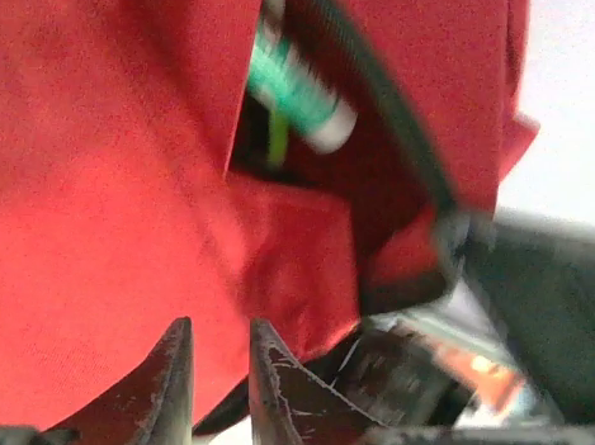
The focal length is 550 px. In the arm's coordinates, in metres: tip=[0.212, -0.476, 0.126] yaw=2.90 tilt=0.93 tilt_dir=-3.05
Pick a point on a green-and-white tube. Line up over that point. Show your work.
Green-and-white tube: pixel (302, 85)
Going straight down, the gripper lands at: (98, 264)
Offset right in the image ≈ 0.070 m
Offset up in the image ≈ 0.046 m
Image right, in the arm's axes = (cos(yaw), sin(yaw)) = (cos(2.90), sin(2.90)) = (-0.971, 0.239)
Image up, in the arm's axes = (-sin(yaw), cos(yaw)) = (-0.239, -0.971)
Move = offset right · image right + offset up · image up = 0.070 · (-0.971, 0.239) + 0.046 · (-0.239, -0.971) = (-0.079, -0.028) m
Target = tip + move = (0.212, -0.476) + (-0.079, -0.028) = (0.133, -0.504) m
Length of the move = √((-0.079)² + (-0.028)²) = 0.084 m
Lined up already (within 0.02 m)? 0.084 ≥ 0.02, so no
